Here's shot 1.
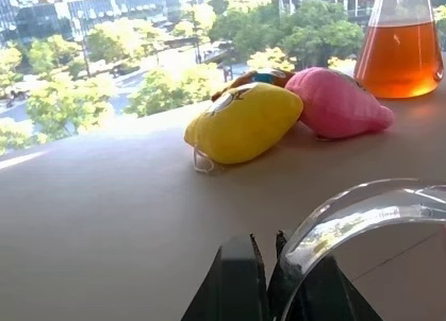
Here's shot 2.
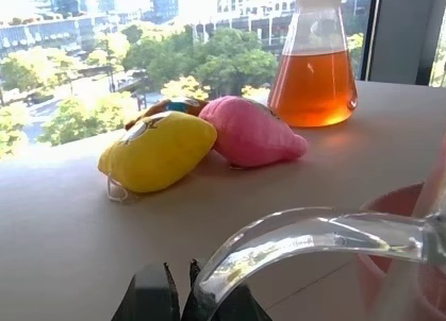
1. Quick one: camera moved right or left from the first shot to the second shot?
Right
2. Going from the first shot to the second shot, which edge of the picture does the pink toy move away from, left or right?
Right
